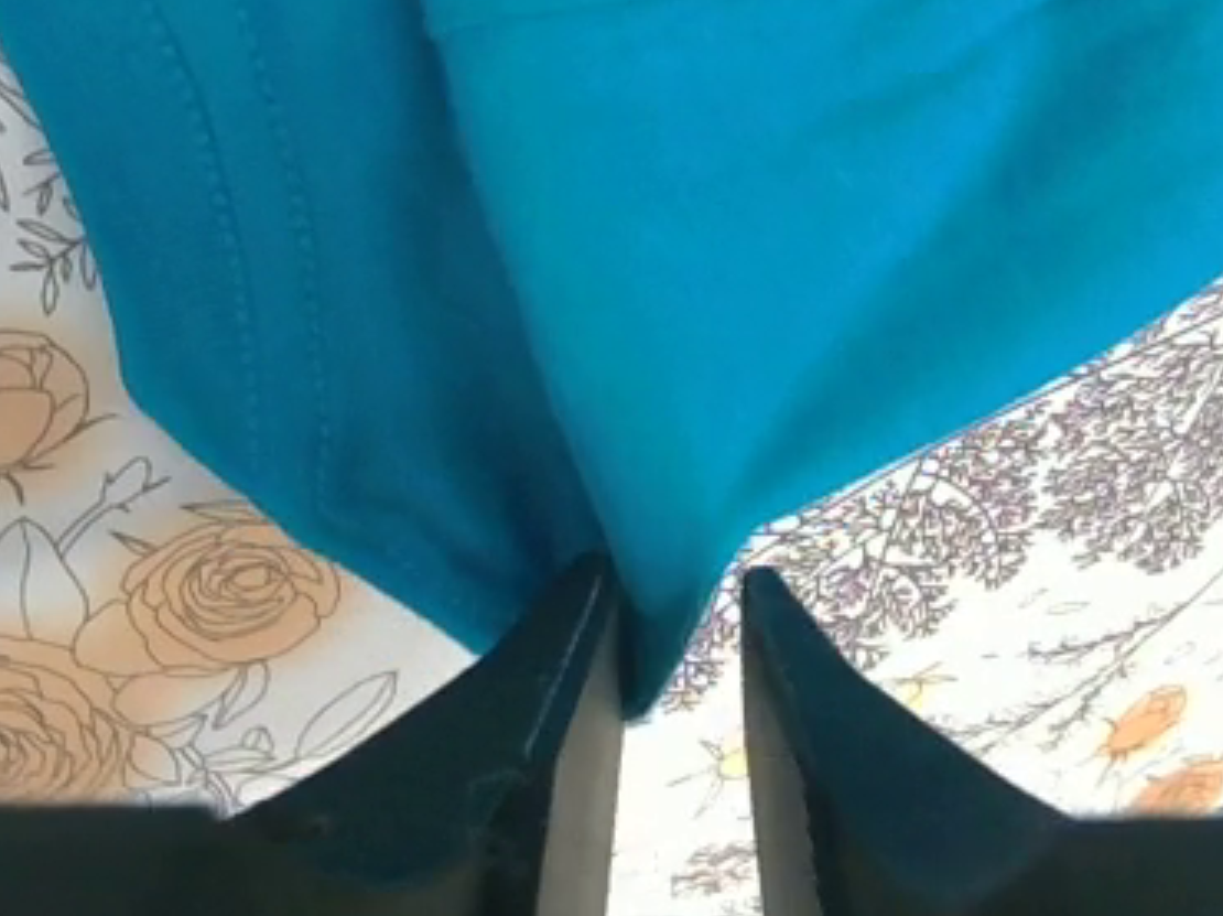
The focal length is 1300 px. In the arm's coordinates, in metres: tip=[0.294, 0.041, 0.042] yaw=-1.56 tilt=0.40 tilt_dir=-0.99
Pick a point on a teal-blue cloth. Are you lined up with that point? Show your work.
Teal-blue cloth: at (619, 71)
Where the gripper would land: (672, 585)
Offset right in the image ≈ 0.002 m
Offset up in the image ≈ 0.054 m
Image right, in the arm's axes = (cos(yaw), sin(yaw)) = (cos(-1.56), sin(-1.56)) = (0.011, -1.000)
Image up, in the arm's axes = (-sin(yaw), cos(yaw)) = (1.000, 0.011)
Move = offset right * image right + offset up * image up = 0.002 * (0.011, -1.000) + 0.054 * (1.000, 0.011) = (0.054, -0.001) m
New position = tip + move = (0.294, 0.041) + (0.054, -0.001) = (0.348, 0.040) m
Length of the move = sqrt(0.054^2 + (-0.001)^2) = 0.054 m
Lined up (within 0.02 m)? 0.054 >= 0.02, so no
